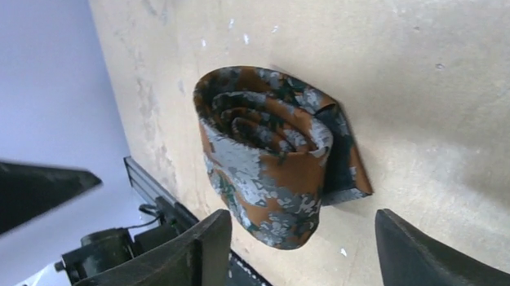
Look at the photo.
Q: Is the fabric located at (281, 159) right of the gripper or left of it? Answer in JSON.
A: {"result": "left"}
